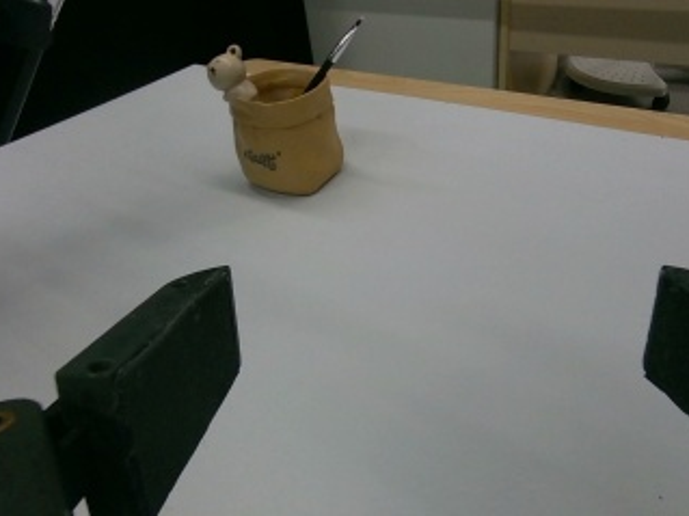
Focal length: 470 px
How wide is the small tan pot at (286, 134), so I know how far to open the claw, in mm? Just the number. 75
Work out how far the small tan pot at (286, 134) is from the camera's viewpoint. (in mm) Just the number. 333
